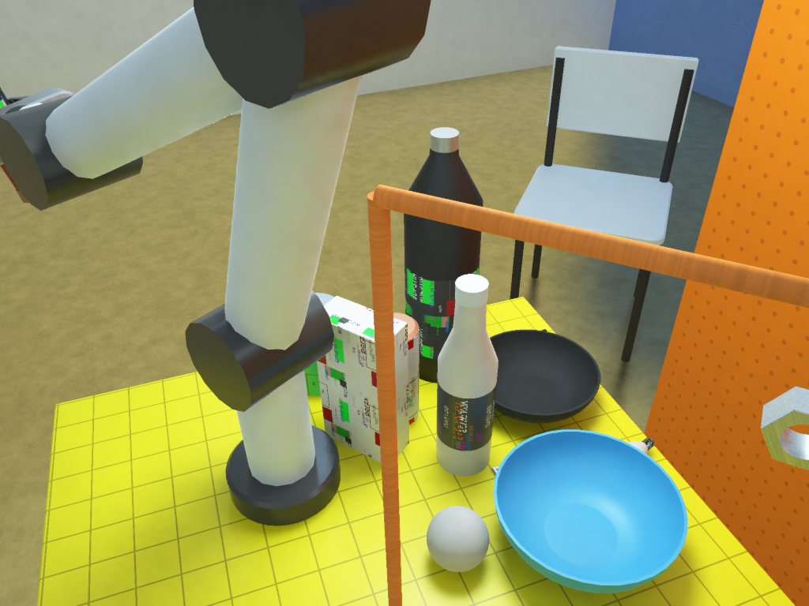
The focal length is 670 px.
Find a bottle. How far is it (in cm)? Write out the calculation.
Pixel: (466, 383)
Endpoints: (438, 374), (496, 376)
Apparent span = √((496 − 438)² + (376 − 374)²) = 58 px
True span ≈ 5.7 cm
Depth = focal length × true span ÷ apparent span = 670 × 5.7 ÷ 58 = 65.8 cm
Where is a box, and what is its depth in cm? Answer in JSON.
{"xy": [359, 379], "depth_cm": 68.6}
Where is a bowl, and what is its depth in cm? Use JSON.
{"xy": [589, 510], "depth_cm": 68.2}
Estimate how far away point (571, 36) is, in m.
4.726
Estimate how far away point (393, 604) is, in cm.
43.9
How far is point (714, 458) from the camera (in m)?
1.148
